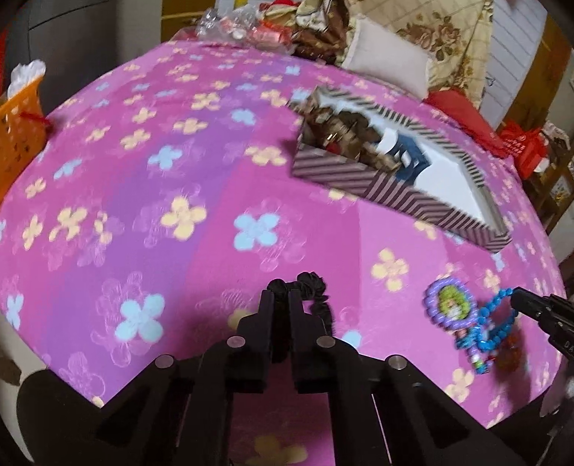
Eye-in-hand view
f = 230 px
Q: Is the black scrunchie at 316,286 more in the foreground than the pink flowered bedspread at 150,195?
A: Yes.
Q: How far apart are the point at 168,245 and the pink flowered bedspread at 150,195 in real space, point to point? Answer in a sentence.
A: The distance of the point at 168,245 from the pink flowered bedspread at 150,195 is about 5.9 centimeters.
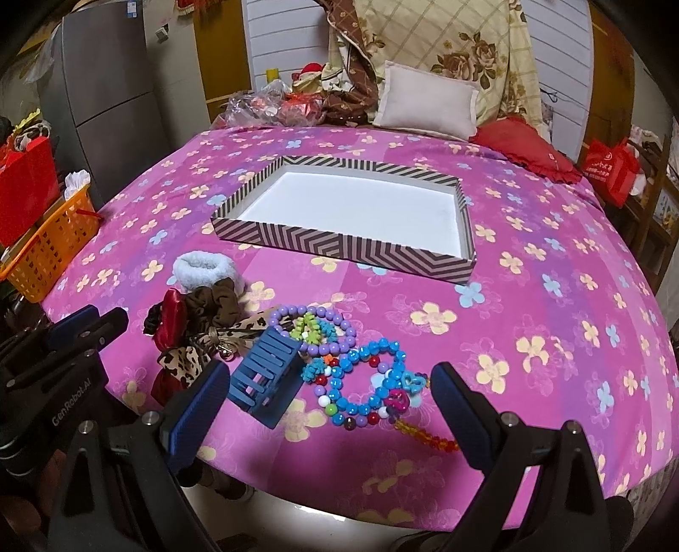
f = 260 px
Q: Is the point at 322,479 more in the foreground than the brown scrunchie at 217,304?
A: Yes.
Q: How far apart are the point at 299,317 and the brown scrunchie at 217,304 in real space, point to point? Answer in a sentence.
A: The distance of the point at 299,317 from the brown scrunchie at 217,304 is about 7.6 centimeters.
